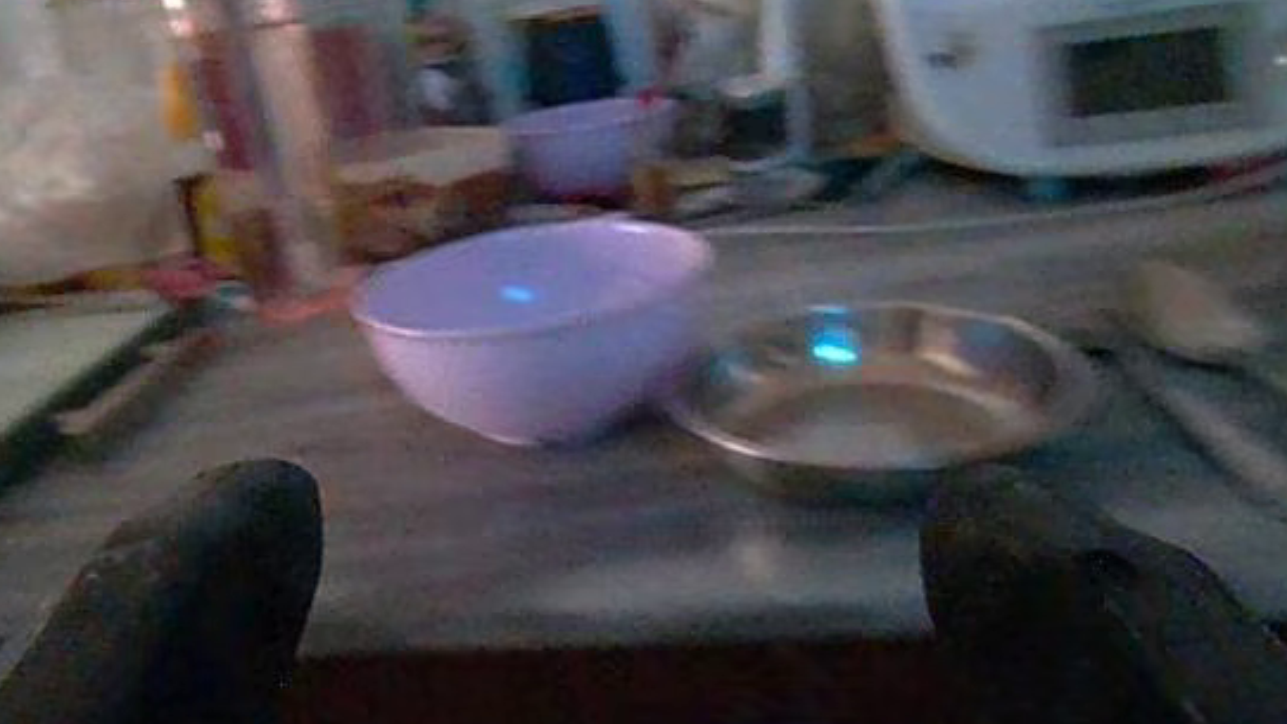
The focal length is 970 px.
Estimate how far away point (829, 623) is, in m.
0.288
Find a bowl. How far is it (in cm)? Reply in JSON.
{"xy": [523, 335], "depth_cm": 33.4}
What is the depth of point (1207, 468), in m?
0.303
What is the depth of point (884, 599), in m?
0.285
